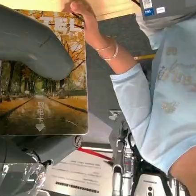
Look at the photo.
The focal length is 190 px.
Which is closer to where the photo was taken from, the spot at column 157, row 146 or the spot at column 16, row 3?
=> Pretty sure it's the spot at column 16, row 3.
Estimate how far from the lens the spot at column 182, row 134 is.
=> The camera is 0.581 meters from the spot at column 182, row 134.
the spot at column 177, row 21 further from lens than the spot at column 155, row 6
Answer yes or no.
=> Yes
